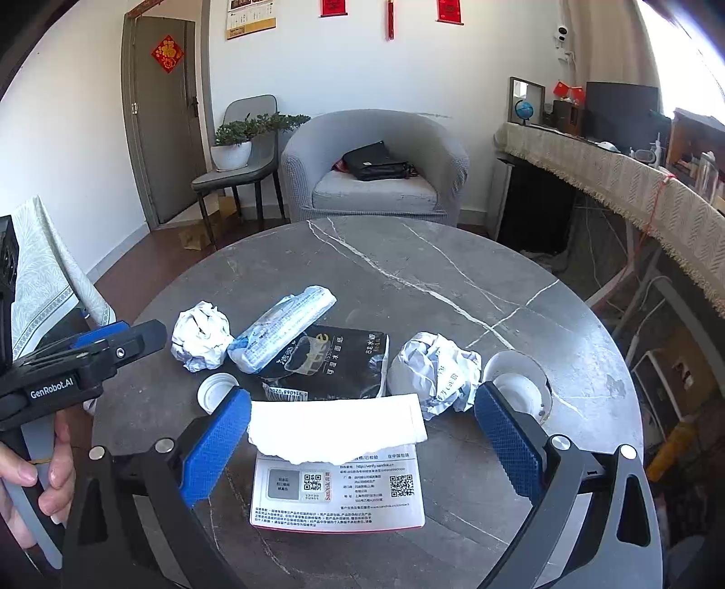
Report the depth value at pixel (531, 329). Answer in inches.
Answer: Approximately 8.4 inches
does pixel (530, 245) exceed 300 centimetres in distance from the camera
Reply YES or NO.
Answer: NO
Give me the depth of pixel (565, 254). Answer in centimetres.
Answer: Approximately 131.6 centimetres
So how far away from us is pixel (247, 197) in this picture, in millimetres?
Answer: Approximately 1606 millimetres
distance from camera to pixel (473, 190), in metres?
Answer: Approximately 1.504 metres
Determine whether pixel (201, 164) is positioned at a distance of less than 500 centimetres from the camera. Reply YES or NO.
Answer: YES
